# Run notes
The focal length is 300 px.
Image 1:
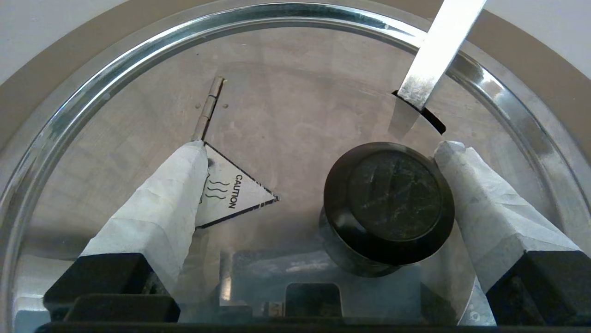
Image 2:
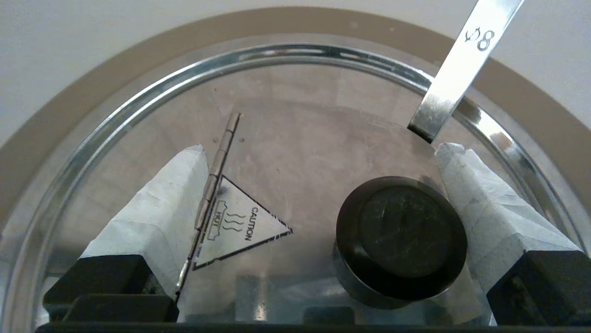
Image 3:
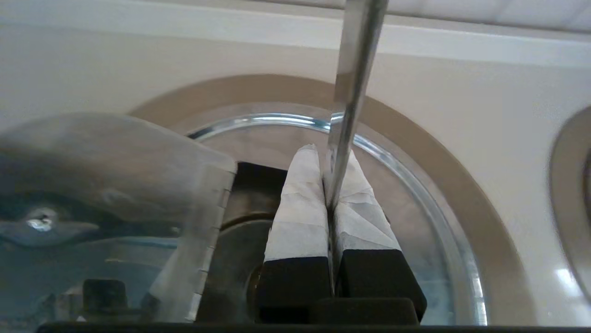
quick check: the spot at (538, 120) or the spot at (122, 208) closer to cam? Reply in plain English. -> The closer one is the spot at (122, 208).
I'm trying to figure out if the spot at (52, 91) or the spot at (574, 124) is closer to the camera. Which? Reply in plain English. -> The spot at (52, 91) is the nearer one.
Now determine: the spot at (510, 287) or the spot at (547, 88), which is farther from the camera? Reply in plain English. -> The spot at (547, 88), by depth.
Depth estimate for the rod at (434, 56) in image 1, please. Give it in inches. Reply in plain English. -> 5.3 inches from the camera.
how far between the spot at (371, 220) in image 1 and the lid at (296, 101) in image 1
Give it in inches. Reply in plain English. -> I'd say 3.1 inches.
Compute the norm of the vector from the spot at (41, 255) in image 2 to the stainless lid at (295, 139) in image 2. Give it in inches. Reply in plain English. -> They're about 4.8 inches apart.
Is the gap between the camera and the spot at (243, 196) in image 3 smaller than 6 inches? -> no
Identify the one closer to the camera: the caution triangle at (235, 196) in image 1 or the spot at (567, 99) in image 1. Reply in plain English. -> Going with the caution triangle at (235, 196) in image 1.
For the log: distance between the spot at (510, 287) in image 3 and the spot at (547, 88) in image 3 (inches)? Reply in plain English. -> About 8.2 inches, straight-line.
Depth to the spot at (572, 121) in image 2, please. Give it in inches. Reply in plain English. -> Depth: 6.4 inches.
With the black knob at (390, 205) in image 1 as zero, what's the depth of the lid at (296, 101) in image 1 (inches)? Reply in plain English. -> Close to 2.1 inches.
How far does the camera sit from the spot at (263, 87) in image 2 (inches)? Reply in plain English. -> About 7.0 inches.
